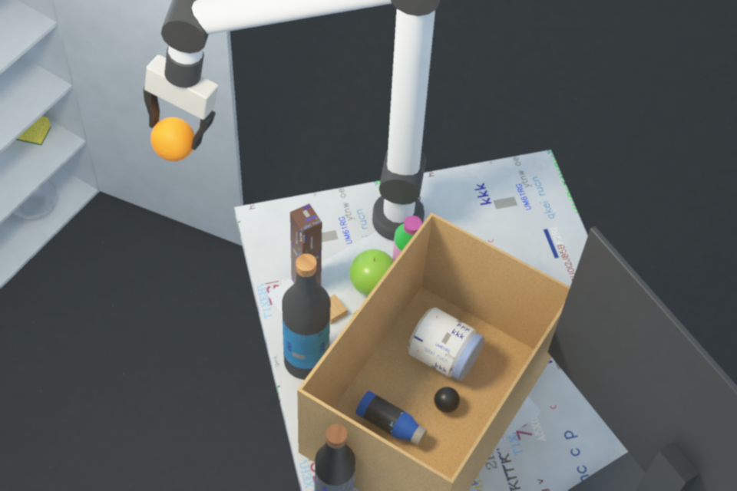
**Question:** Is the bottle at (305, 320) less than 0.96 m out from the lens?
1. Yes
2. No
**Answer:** 2.

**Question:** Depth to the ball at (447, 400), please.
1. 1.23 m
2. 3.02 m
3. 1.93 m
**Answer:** 3.

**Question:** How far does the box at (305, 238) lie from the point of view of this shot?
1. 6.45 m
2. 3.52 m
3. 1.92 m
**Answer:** 3.

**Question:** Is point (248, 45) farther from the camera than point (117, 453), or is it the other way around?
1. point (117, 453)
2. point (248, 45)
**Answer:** 2.

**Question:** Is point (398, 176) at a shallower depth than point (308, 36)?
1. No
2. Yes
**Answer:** 2.

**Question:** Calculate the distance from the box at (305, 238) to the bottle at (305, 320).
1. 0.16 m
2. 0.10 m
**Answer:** 1.

